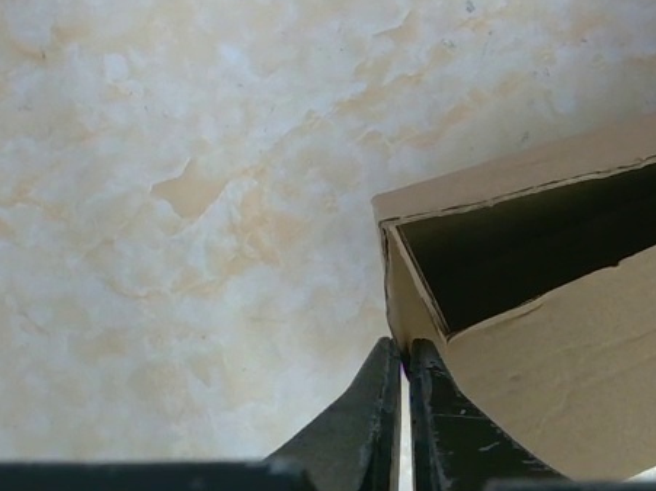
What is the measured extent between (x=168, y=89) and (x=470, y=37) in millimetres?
172

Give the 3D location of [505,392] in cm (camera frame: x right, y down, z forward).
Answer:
(5.0, 4.2, 17.2)

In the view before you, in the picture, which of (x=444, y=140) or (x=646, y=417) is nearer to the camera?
(x=646, y=417)

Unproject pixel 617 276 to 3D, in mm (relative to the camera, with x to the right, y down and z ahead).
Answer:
(82, 9, 169)

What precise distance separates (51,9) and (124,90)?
0.196 feet

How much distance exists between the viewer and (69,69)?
37.2 centimetres

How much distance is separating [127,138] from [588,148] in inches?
10.50

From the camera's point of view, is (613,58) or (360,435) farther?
(613,58)

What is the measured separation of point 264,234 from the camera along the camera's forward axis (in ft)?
1.18

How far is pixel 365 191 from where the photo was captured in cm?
35.6

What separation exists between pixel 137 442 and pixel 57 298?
92 millimetres

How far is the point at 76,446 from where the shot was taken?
0.37 meters

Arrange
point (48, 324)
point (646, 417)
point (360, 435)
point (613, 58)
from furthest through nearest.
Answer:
point (48, 324)
point (613, 58)
point (646, 417)
point (360, 435)

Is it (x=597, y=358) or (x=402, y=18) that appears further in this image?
(x=402, y=18)

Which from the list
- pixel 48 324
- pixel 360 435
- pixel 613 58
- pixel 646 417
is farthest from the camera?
pixel 48 324

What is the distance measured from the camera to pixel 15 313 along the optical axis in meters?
0.37

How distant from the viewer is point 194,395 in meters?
0.36

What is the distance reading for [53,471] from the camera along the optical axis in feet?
0.12

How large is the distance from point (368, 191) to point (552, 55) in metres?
0.13

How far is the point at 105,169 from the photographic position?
14.53 inches

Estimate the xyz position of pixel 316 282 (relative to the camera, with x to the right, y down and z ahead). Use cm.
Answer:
(-0.5, 2.1, 35.8)

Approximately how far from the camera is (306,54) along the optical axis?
36.0cm

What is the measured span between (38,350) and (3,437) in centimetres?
5.4
